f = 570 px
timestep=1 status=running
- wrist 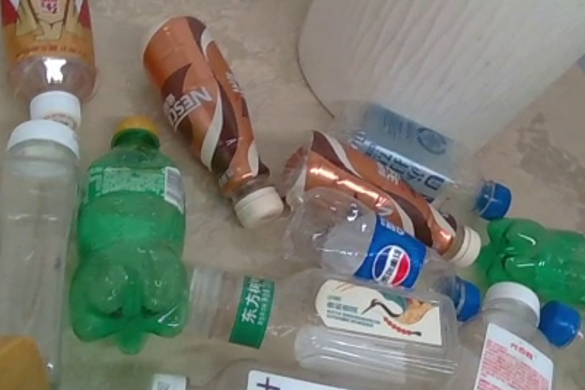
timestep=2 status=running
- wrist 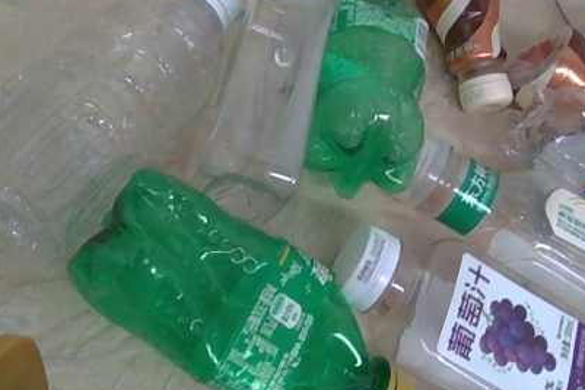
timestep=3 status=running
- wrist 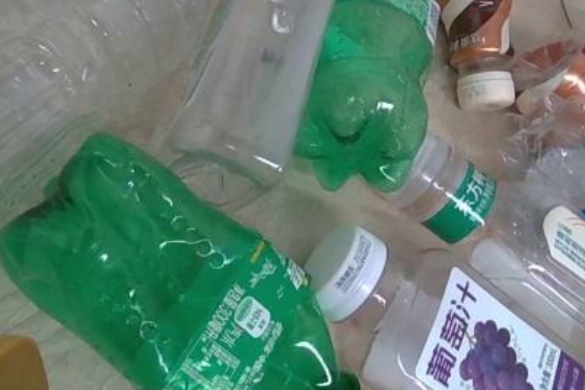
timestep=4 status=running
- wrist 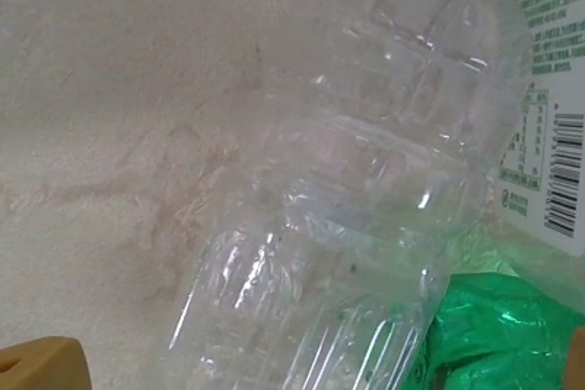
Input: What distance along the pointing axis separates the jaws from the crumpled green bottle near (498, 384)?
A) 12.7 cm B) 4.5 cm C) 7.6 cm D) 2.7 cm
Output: D
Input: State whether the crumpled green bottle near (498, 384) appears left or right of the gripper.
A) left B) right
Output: B
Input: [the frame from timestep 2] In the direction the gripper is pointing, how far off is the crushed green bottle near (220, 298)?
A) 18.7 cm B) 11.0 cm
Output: B
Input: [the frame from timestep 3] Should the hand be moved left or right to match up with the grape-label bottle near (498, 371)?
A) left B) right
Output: B
